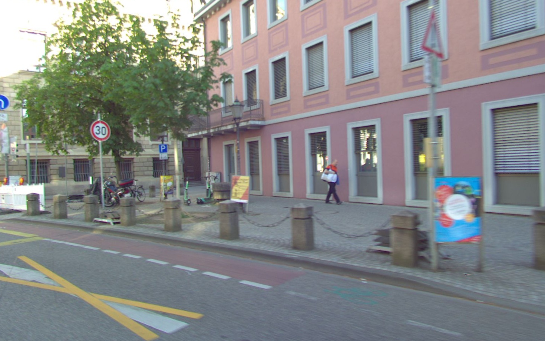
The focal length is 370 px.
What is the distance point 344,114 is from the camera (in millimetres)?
14408

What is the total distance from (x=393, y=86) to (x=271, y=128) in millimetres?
6857

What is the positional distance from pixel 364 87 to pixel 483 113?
14.0 feet

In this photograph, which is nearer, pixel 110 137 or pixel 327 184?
pixel 110 137

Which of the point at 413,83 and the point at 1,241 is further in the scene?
the point at 413,83

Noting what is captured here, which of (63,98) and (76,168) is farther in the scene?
(76,168)

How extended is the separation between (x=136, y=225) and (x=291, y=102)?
9.48 meters

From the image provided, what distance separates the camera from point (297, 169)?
16655mm

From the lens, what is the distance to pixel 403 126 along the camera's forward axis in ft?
40.9

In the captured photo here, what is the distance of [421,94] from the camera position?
39.0 ft

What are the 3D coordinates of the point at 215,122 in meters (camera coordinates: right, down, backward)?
(-3.49, -2.85, -22.44)

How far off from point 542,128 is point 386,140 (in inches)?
173

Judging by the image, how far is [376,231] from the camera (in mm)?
8974

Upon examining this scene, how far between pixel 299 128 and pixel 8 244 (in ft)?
38.0

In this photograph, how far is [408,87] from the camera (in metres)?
12.3

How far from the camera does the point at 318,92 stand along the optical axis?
15443 millimetres

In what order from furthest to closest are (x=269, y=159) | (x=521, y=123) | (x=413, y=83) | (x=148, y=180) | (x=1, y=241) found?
1. (x=148, y=180)
2. (x=269, y=159)
3. (x=413, y=83)
4. (x=521, y=123)
5. (x=1, y=241)

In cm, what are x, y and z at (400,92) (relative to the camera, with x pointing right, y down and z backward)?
(423, -252, -1249)

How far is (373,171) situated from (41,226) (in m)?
11.1

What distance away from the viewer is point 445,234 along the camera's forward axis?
5509 millimetres

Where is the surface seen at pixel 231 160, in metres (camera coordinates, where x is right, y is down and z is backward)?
(-2.48, -0.57, -22.02)

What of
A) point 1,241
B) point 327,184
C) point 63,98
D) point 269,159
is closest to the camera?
point 1,241

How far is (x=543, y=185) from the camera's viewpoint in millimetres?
9754
